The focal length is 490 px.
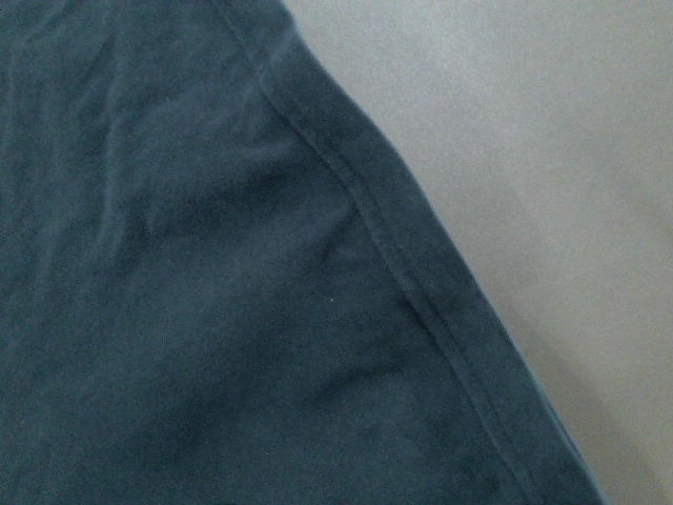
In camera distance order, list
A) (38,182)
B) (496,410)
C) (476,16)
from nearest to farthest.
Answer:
(496,410)
(476,16)
(38,182)

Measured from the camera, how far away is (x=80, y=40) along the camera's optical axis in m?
0.20

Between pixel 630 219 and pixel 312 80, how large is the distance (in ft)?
0.36

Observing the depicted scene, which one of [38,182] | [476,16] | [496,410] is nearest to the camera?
[496,410]

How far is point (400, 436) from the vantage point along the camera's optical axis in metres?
0.15

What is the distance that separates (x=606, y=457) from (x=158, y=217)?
0.547ft

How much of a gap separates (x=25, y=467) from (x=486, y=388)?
16.7 cm

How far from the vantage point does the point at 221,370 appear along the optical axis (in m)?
0.16

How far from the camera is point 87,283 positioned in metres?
0.18

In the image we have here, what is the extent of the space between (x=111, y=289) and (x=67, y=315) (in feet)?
0.07

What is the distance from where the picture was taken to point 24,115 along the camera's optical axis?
0.667ft

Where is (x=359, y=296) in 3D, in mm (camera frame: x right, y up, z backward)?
(7, -15, -158)

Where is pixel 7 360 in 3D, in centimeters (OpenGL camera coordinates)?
(-12.9, -4.3, -18.9)

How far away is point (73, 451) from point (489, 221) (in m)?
0.17

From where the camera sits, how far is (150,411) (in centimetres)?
16.6

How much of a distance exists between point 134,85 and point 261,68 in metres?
0.06

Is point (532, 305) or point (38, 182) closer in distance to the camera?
point (532, 305)

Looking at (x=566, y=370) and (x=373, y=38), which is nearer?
(x=566, y=370)

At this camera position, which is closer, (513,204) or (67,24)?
(513,204)

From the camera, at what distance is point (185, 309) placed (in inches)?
6.70

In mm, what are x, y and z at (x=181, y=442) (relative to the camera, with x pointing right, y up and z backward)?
(-54, -66, -167)

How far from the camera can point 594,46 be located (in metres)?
0.16

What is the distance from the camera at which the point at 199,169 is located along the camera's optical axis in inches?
6.87
